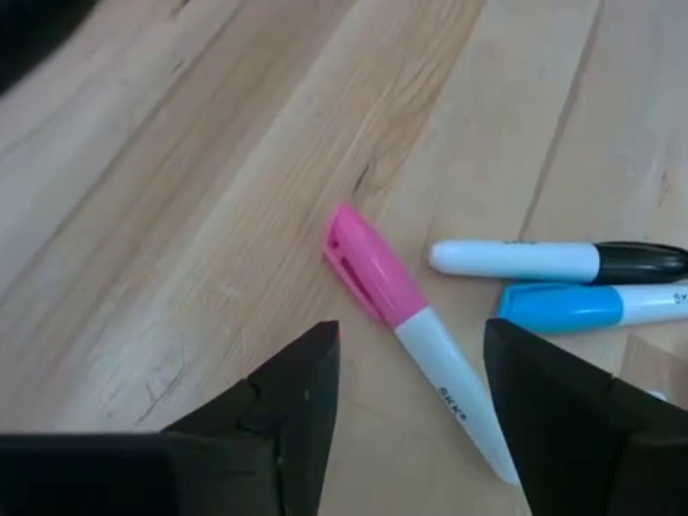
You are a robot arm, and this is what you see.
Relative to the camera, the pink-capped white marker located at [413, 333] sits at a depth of 0.123 m.
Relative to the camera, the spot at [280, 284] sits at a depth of 0.133 m.
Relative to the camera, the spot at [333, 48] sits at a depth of 0.166 m.
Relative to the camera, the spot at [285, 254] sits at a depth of 0.136 m.
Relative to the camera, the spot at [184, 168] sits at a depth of 0.142 m.
